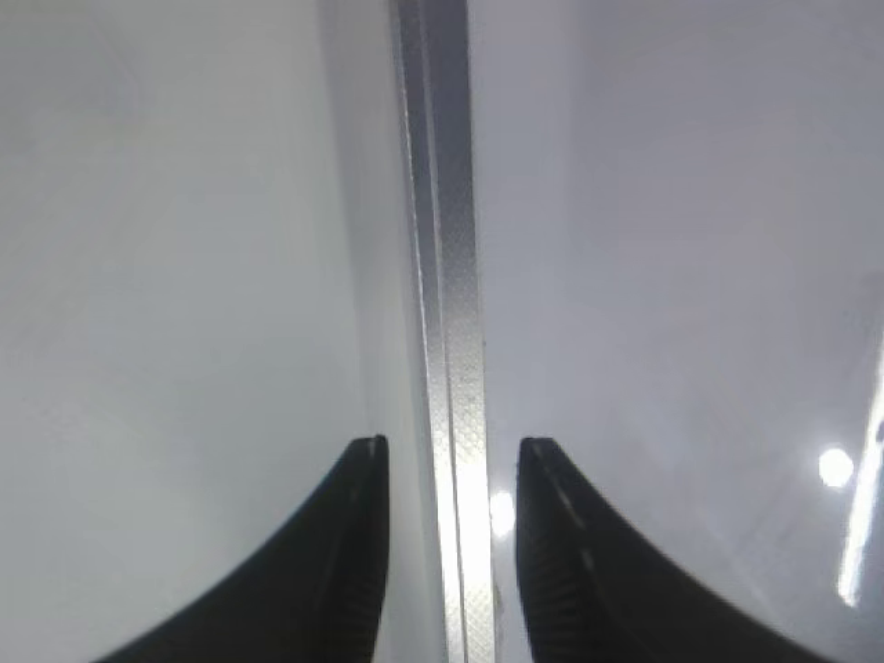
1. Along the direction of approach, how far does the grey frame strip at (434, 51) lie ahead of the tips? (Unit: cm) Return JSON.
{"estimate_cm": 6.3}
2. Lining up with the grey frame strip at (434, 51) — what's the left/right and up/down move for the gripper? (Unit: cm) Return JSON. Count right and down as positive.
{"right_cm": -0.4, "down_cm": -7.2}
